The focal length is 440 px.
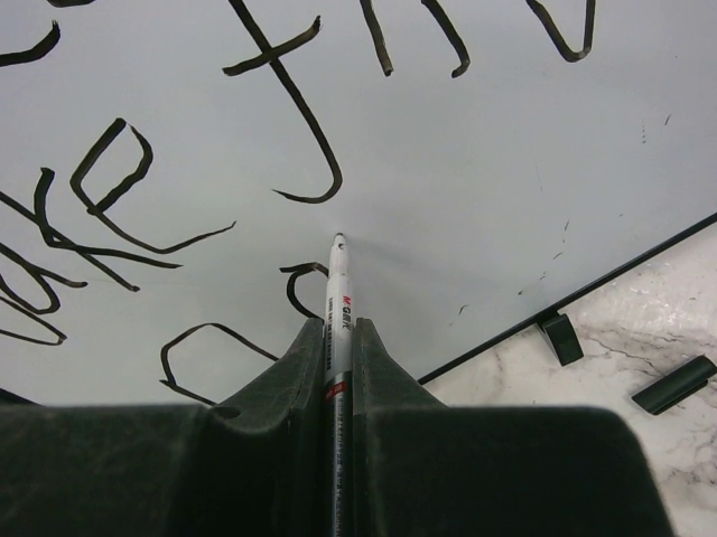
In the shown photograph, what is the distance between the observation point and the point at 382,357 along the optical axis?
0.109 metres

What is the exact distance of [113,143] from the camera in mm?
146

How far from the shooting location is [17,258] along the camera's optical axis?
0.544 feet

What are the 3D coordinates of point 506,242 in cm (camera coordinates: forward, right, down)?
(20.3, 6.7, -1.3)

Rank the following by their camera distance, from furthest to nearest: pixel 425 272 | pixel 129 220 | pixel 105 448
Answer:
pixel 425 272, pixel 129 220, pixel 105 448

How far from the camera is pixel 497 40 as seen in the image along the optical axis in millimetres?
146

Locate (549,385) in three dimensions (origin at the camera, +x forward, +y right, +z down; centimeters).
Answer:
(25.3, 10.9, 6.6)

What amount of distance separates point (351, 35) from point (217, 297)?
119 millimetres

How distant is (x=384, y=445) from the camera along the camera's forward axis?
0.037 meters

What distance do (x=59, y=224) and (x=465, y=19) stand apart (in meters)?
0.159

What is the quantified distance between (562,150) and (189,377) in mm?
203

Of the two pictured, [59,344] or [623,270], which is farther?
[623,270]

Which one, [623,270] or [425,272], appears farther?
[623,270]

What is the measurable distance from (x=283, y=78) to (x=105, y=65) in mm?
53

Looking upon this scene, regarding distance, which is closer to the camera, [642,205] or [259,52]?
[259,52]

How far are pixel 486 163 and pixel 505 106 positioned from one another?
2.3 centimetres

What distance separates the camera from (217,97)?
143 millimetres

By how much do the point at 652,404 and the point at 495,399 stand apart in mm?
81

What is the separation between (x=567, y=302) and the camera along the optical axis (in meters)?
0.238

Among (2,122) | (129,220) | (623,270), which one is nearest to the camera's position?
(2,122)

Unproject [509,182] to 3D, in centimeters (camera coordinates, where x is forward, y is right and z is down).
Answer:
(18.3, 6.2, -3.7)

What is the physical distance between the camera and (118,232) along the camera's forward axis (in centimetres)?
16.6

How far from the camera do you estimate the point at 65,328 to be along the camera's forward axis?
19.0cm
